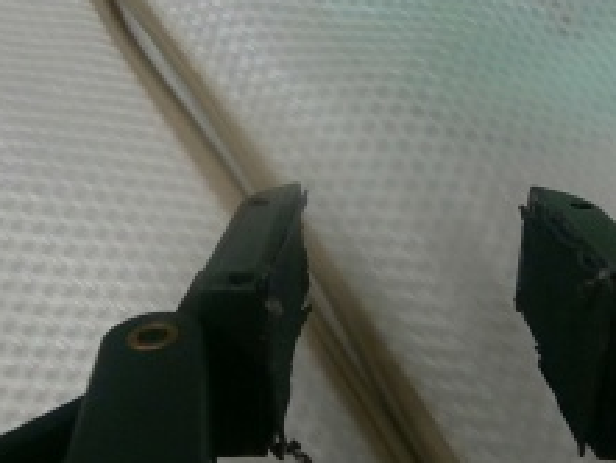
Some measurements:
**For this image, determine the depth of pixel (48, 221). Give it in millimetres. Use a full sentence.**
From the viewpoint of this photo, pixel (48, 221) is 144 millimetres away.

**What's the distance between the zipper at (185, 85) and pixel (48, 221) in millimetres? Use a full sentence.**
distance from the zipper at (185, 85) to pixel (48, 221) is roughly 46 millimetres

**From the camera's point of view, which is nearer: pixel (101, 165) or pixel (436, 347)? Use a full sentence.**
Comparing how far pixel (101, 165) and pixel (436, 347) are from the camera, the nearer is pixel (436, 347).

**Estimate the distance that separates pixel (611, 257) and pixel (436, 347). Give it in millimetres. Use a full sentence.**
As the crow flies, pixel (611, 257) to pixel (436, 347) is 56 millimetres.

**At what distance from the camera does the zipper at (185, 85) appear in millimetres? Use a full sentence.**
From where the picture was taken, the zipper at (185, 85) is about 151 millimetres away.

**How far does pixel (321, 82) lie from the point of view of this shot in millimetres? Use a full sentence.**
Seen from the camera, pixel (321, 82) lies at a depth of 142 millimetres.

